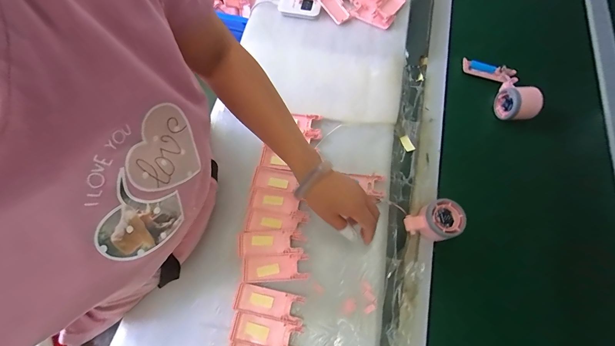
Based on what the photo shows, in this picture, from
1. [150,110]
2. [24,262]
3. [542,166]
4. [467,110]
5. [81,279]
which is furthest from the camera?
[467,110]

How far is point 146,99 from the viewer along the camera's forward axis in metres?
0.232

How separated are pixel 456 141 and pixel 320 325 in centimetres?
48.9

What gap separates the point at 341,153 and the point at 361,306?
0.831 feet

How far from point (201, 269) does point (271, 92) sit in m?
0.292

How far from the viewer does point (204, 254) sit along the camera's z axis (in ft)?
1.501

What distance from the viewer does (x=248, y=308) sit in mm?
422

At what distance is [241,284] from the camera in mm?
432

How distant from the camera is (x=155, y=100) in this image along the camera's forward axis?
23.9cm

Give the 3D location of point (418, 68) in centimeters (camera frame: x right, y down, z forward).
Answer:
(23.3, -21.8, 59.5)

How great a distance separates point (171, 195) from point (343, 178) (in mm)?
221

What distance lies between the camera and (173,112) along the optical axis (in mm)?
256

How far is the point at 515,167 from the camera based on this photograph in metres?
0.570

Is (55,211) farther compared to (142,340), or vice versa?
(142,340)

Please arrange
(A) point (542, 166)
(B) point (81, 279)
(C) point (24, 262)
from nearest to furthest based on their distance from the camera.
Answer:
(C) point (24, 262)
(B) point (81, 279)
(A) point (542, 166)

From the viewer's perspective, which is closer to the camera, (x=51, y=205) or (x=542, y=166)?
(x=51, y=205)

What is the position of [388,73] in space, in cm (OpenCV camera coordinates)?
(16.5, -20.2, 57.6)

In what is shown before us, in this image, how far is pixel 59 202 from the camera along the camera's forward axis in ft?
0.611

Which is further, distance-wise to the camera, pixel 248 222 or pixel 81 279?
pixel 248 222

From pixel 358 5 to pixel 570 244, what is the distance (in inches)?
25.14

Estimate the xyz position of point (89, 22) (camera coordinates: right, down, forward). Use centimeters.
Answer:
(-13.9, -9.5, 18.1)

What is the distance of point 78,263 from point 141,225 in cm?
5.1

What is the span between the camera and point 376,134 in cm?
53.0
